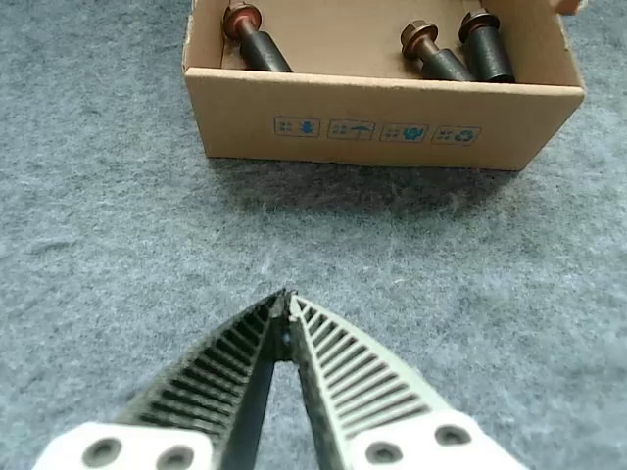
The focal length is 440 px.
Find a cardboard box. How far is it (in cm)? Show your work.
Location: (356, 107)
Opposite edges: (187, 85), (582, 85)
Size in the image = 582 - 187 = 395 px
Real size ≈ 15.1 cm
Distance = focal length × real size / size in the image = 440 × 15.1 / 395 = 16.8 cm
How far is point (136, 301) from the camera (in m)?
0.174
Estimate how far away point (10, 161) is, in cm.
19.9
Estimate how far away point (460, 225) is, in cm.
19.6
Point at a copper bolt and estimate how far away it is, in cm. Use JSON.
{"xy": [477, 19], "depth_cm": 23.0}
